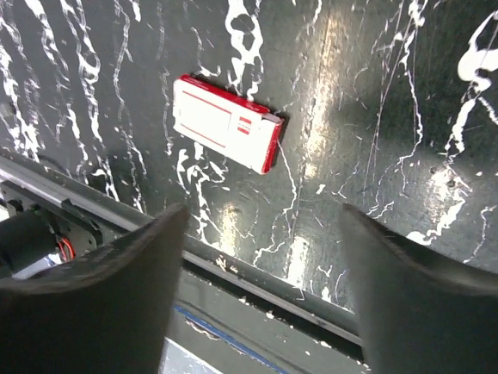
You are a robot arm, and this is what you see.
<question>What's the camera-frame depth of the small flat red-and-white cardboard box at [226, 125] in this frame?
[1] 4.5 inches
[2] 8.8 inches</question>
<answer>[2]</answer>
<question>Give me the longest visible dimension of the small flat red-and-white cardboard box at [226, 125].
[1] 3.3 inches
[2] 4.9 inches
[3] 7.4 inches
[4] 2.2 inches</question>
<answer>[1]</answer>
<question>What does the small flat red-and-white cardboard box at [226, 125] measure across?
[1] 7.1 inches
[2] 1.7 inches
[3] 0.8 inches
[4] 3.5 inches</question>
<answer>[2]</answer>
